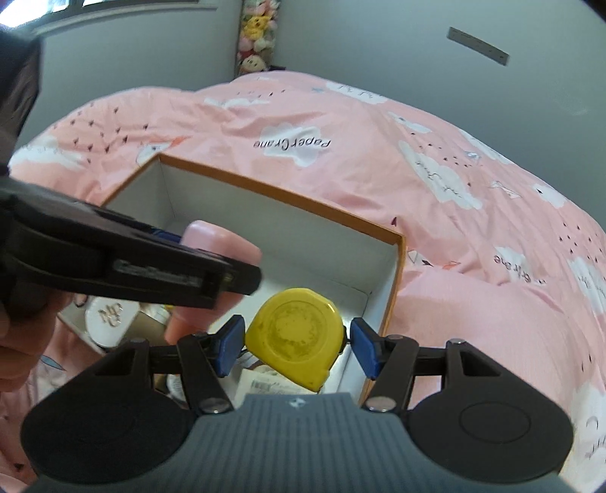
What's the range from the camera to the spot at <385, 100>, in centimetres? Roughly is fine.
101
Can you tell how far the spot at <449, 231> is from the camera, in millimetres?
456
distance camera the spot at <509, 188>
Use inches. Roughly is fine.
27
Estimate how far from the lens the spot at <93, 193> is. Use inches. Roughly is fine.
15
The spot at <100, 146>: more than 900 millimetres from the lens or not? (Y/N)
N
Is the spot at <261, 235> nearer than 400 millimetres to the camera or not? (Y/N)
Y
